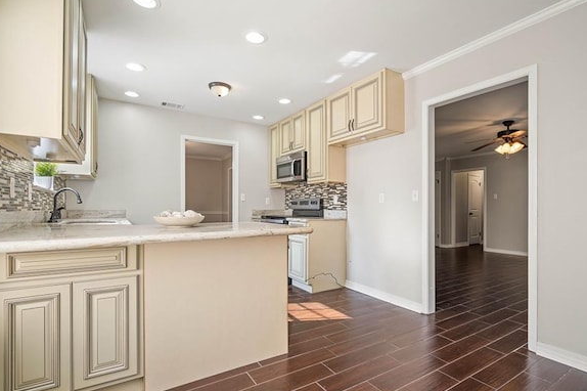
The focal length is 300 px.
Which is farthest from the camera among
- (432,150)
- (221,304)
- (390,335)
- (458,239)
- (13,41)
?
(458,239)

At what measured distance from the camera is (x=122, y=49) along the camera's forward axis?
2.63 m

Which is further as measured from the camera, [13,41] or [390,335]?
[390,335]

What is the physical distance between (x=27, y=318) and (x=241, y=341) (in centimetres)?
111

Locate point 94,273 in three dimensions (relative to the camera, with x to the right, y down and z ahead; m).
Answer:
(-0.99, 0.39, 1.50)

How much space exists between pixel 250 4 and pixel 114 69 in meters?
1.77

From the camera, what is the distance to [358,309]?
9.92 feet

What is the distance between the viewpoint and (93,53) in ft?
8.87

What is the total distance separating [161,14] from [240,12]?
565 mm

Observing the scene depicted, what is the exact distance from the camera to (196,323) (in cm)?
178

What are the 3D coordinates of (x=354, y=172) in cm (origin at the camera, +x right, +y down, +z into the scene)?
(77, -29, 381)

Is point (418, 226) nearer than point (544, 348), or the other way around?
point (544, 348)

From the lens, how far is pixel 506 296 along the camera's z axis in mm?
3440

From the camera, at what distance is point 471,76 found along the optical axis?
2.57 m

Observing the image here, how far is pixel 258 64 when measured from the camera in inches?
115

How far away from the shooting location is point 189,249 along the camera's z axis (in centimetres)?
176

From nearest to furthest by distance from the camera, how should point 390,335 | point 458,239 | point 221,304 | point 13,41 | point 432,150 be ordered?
point 13,41 → point 221,304 → point 390,335 → point 432,150 → point 458,239

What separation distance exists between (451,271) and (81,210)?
17.4ft

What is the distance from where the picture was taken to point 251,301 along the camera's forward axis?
1981mm

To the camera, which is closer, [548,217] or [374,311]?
[548,217]

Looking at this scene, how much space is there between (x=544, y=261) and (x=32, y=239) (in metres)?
3.00

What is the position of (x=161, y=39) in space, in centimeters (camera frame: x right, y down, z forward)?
(-107, -126, 247)

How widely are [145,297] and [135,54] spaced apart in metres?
2.20
